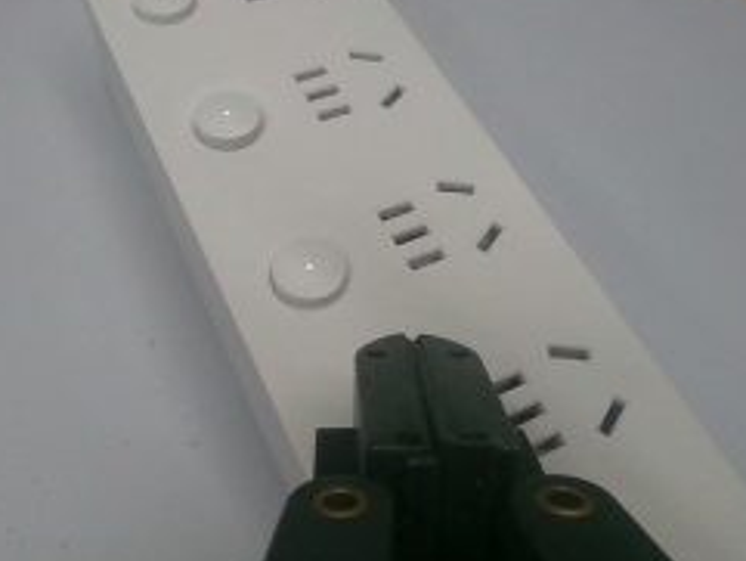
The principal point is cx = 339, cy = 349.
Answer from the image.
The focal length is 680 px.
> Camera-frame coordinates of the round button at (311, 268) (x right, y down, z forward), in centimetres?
(-0.5, -1.5, 12.7)
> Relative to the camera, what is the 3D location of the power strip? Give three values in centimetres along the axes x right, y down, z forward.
(0.5, -2.3, 13.3)
